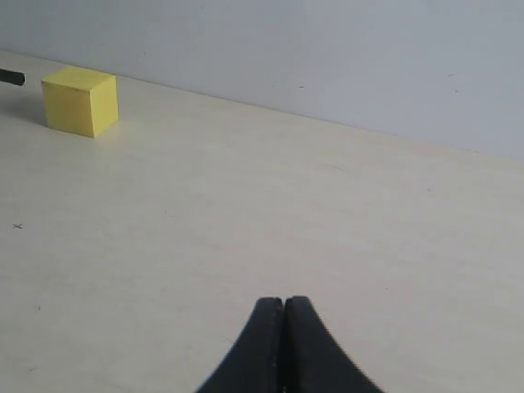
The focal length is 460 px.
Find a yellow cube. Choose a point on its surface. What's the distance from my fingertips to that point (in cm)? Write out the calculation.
Where the fingertips would meet: pixel (283, 332), depth ≈ 12.0 cm
Yellow cube: pixel (80, 99), depth ≈ 47.3 cm
Forward = object depth − fingertip depth = 47.3 − 12.0 = 35.3 cm
Right of the fingertips ≈ -20.5 cm
Down from the fingertips ≈ -14.1 cm
Distance = √(forward² + right² + down²) = √(35.3² + (-20.5)² + (-14.1)²) = 43.2 cm
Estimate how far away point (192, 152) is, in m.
0.495
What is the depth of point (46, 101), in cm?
48.3
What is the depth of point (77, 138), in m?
0.486
